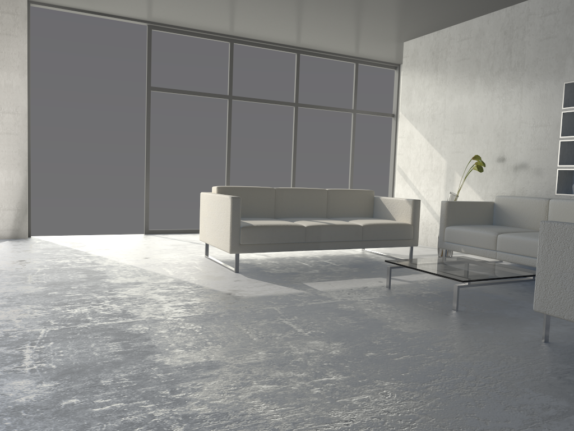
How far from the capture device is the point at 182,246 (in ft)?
16.9

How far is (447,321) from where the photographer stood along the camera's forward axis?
2718mm

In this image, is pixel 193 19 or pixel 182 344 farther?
pixel 193 19

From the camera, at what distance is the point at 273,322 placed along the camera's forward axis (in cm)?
259

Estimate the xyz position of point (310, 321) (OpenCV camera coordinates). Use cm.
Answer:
(13, 56, 263)

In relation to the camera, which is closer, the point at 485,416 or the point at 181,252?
the point at 485,416

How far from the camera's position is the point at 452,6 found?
493 centimetres

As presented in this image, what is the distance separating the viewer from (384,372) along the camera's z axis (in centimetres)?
197

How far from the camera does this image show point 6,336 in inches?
87.3

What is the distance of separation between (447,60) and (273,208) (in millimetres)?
2752

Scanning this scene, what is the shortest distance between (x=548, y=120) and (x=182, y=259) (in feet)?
11.6

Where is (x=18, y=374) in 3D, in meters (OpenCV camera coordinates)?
(-0.98, 0.58, 1.82)

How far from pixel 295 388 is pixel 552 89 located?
398cm

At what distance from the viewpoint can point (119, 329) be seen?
238 cm

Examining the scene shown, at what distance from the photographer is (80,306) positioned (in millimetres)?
2751

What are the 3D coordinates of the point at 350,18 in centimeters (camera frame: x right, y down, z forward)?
(69, -214, 540)

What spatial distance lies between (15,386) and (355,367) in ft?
4.08

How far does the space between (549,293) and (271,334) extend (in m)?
1.32

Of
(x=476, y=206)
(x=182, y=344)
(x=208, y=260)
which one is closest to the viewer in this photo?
(x=182, y=344)

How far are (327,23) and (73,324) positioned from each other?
4.44m

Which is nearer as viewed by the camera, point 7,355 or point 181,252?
point 7,355

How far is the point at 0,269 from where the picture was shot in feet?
12.1

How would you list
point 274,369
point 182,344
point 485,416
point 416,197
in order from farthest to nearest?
point 416,197
point 182,344
point 274,369
point 485,416
